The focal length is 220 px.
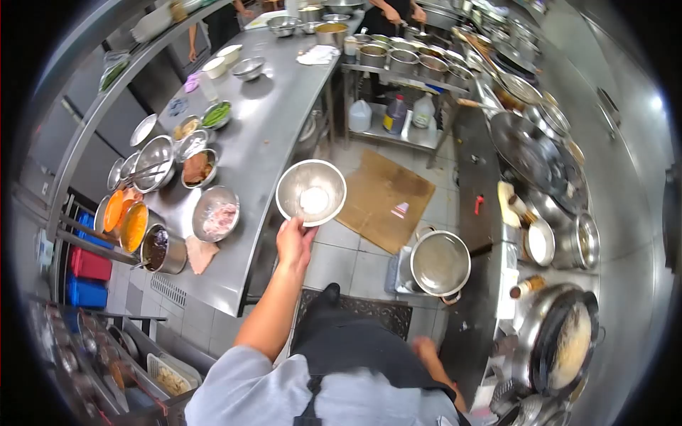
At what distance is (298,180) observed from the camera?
1.899ft

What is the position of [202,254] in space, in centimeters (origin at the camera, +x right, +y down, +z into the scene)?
(-43.4, 11.1, 55.2)

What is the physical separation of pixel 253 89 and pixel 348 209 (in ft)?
3.288

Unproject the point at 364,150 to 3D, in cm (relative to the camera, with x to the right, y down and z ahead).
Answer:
(14.5, -54.4, 169.3)

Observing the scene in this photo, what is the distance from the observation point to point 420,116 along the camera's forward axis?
1.409 meters

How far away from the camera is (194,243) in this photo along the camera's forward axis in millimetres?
556

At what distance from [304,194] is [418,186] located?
1.208 m

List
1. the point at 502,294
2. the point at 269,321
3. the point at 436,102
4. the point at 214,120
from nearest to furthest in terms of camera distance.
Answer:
the point at 269,321 → the point at 502,294 → the point at 214,120 → the point at 436,102

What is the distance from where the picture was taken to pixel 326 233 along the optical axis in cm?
149.2

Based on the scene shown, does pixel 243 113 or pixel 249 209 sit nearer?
pixel 249 209

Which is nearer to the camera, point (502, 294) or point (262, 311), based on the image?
point (262, 311)

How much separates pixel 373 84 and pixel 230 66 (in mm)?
1287

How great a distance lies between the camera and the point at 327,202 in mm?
592

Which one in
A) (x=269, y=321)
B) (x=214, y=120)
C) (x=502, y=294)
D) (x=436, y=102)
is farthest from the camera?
(x=436, y=102)

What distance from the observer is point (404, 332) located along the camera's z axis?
123.6 centimetres

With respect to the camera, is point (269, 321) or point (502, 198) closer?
point (269, 321)

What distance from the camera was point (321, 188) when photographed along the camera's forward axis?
0.597 metres

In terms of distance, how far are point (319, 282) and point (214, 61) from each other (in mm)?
1474

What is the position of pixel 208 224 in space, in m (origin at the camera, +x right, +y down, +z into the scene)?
(-0.415, 0.021, 0.566)

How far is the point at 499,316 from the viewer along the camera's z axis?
0.549 m

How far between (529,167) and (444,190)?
0.855 m

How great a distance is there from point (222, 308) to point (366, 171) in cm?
136.5

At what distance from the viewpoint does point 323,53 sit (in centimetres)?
86.7
